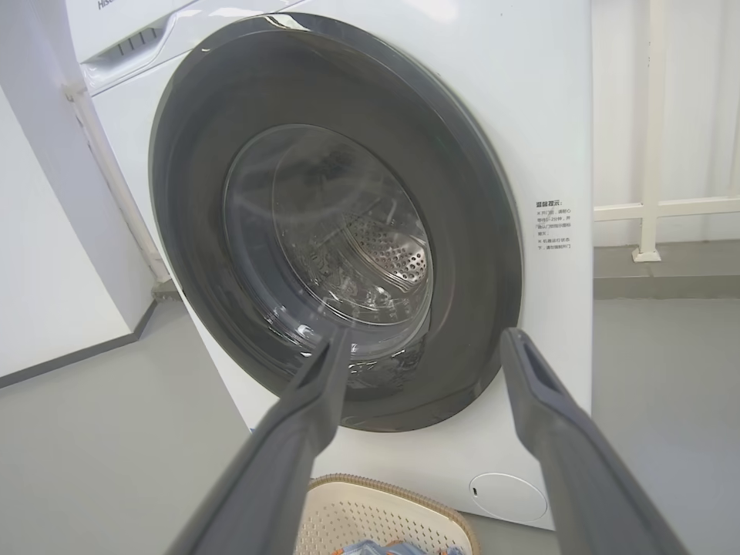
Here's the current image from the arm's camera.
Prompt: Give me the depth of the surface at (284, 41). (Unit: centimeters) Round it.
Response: 33 centimeters.

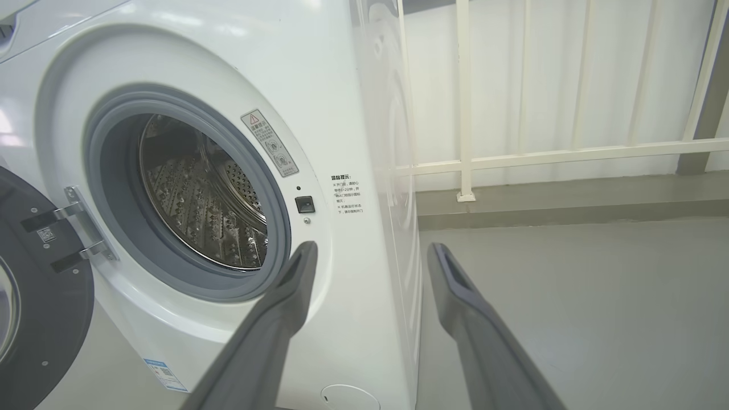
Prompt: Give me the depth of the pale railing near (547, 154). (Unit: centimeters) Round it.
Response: 102 centimeters.

